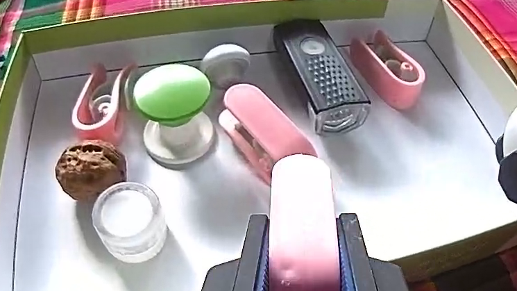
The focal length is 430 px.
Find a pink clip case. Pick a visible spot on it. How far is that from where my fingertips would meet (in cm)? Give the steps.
Where the fingertips would meet: at (300, 230), depth: about 13.1 cm
Pink clip case: at (396, 77), depth: about 23.1 cm
Ahead = object depth - fingertip depth = 23.1 - 13.1 = 10.0 cm
Right of the fingertips: about 5.2 cm
Down from the fingertips: about -5.7 cm
Total distance = sqrt(ahead^2 + right^2 + down^2) = sqrt(10.0^2 + 5.2^2 + (-5.7)^2) = 12.6 cm
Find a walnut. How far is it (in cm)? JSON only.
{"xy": [91, 165], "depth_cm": 14.9}
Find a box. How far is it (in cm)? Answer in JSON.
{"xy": [419, 174], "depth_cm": 19.5}
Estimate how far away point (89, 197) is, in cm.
15.1
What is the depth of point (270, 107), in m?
0.18
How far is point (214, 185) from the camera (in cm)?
17.9
